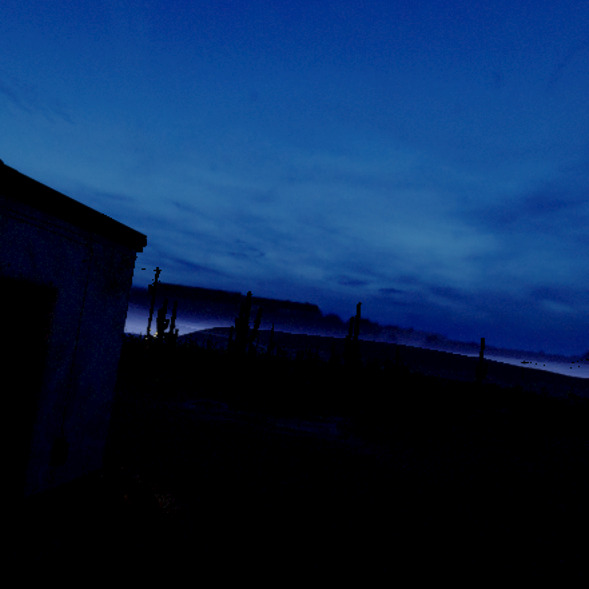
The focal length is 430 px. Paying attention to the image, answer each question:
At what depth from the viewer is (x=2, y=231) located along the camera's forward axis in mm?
4109

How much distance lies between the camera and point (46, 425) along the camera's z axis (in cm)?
486

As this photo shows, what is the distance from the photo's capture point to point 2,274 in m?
4.15

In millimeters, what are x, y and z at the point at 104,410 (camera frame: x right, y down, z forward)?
(-2677, 1635, 5889)

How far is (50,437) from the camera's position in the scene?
4936mm

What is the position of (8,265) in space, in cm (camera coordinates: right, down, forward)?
(-289, -30, 421)

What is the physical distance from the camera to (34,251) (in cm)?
450

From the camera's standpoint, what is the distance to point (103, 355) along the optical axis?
576 cm

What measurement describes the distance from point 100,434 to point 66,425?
0.76 metres

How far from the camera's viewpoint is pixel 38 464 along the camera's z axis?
479cm

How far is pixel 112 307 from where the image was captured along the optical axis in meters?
5.87

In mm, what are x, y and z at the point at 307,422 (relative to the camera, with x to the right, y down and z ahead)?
(617, 6186, 20564)

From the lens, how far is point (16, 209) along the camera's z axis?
425 centimetres
